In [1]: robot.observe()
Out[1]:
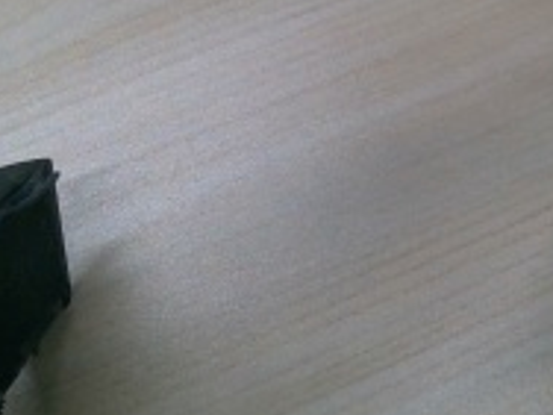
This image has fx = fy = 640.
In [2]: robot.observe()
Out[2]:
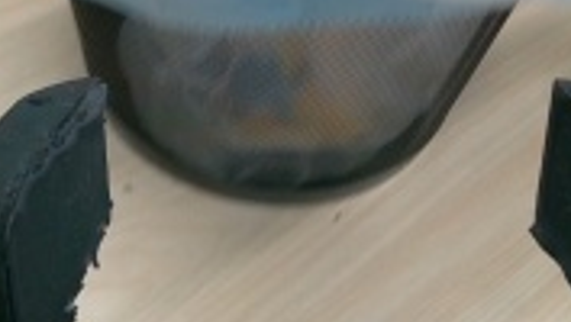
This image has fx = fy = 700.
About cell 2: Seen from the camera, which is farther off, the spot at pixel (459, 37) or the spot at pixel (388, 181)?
the spot at pixel (388, 181)
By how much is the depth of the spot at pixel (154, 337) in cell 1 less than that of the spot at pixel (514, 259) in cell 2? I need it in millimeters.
218mm
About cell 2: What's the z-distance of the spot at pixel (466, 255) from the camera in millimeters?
313mm
